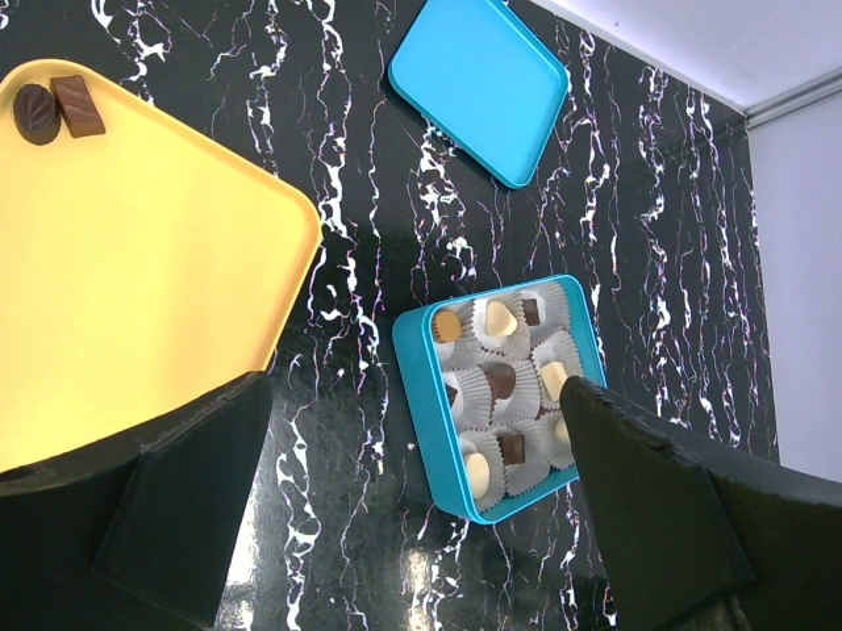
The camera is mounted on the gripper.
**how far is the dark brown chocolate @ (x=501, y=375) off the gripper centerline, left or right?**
Right by 73 millimeters

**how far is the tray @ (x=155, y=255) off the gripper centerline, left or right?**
Left by 187 millimeters

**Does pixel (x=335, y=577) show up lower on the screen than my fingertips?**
Yes

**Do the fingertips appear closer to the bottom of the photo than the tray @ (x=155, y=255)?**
Yes

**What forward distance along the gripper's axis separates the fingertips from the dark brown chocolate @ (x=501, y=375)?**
185 millimeters

